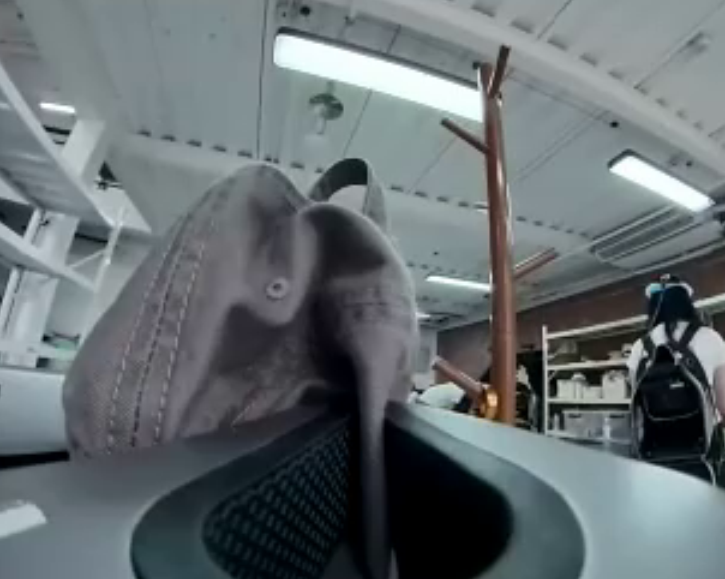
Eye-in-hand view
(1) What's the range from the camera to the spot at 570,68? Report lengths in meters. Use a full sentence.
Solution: In camera coordinates, the spot at 570,68 has a depth of 1.577 m.
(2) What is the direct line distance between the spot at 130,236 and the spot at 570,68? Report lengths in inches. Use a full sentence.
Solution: The distance separating the spot at 130,236 and the spot at 570,68 is roughly 224.1 in.
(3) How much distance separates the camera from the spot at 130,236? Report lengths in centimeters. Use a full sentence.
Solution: Seen from the camera, the spot at 130,236 lies at a depth of 487.2 cm.
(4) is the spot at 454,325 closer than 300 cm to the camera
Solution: nope
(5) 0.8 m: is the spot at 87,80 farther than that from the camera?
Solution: yep
